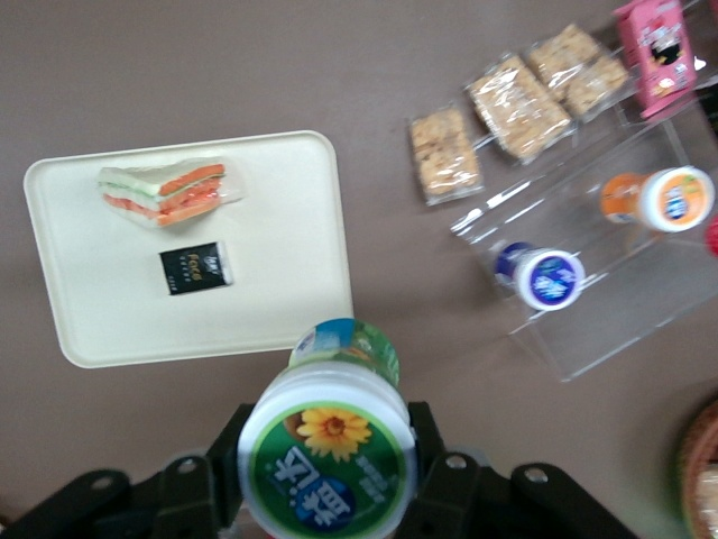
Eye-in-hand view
Input: Give the pixel coordinates of the green gum. If it isn't there, say "none".
Output: (329, 442)
Input: Does the surface at (314, 174) lie beyond 30 centimeters of the camera? (yes/no)
Output: yes
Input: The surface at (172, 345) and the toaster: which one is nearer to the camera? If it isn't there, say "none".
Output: none
Input: Find how much deeper the surface at (49, 174) is than the surface at (539, 285) in this image.
Output: About 15.1 centimeters further away.
